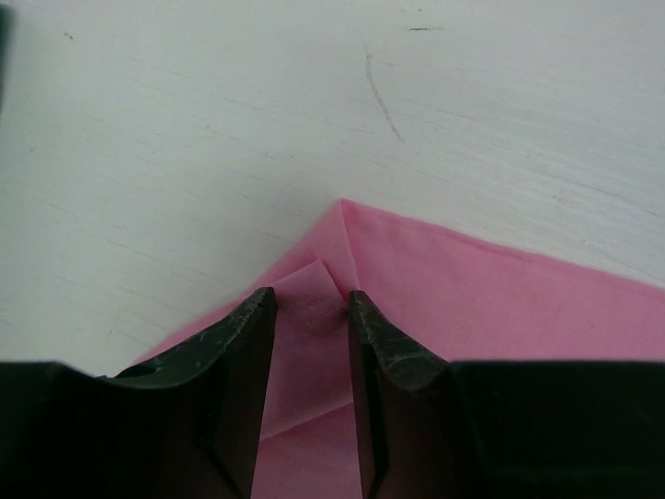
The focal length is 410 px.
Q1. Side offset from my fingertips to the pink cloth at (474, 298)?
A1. 6.1 cm to the right

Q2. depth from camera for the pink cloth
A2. approx. 15.0 cm

